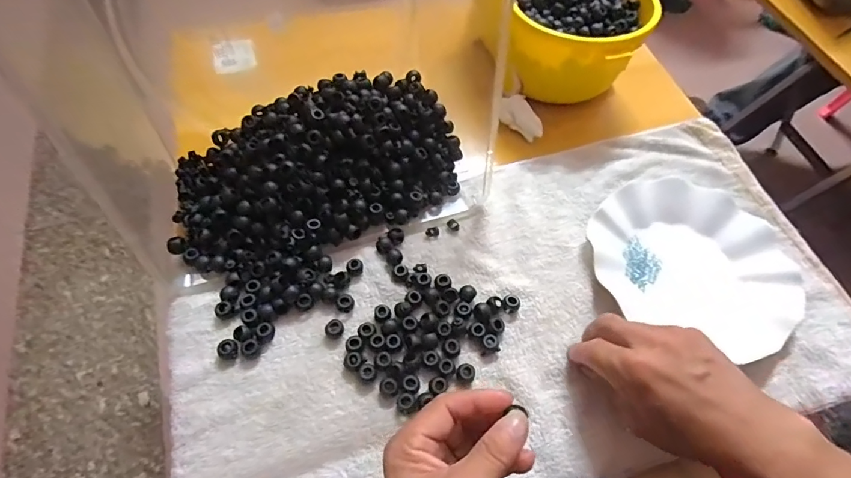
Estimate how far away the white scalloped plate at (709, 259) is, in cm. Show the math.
Endpoints: (587, 222), (804, 311)
Physical size ≈ 22.0 cm
Size in pixels = √((804 − 587)² + (311 − 222)²) = 235 px
Focal length ≈ 460 px
Distance from the camera = focal length × physical size / size in pixels = 460 × 22.0 / 235 = 43.1 cm
